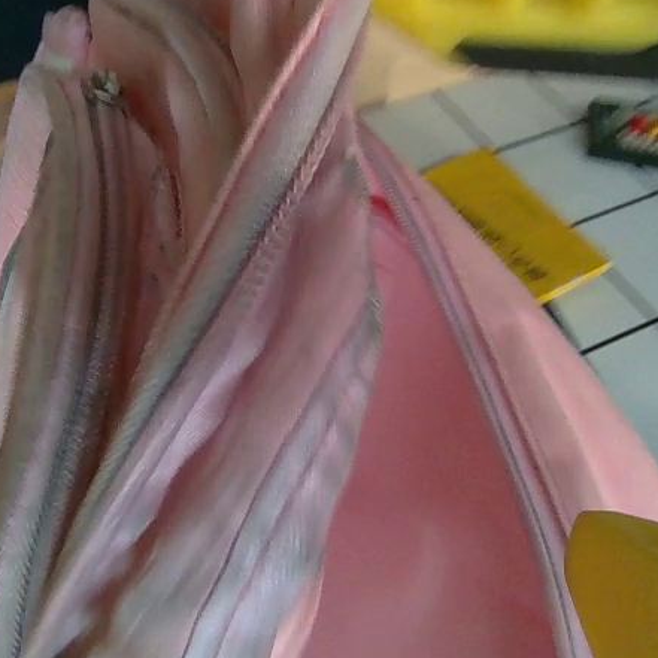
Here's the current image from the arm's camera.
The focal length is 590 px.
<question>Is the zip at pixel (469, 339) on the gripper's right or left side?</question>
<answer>right</answer>
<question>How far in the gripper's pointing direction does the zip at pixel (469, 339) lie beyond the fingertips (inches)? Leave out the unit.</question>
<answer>3.1</answer>
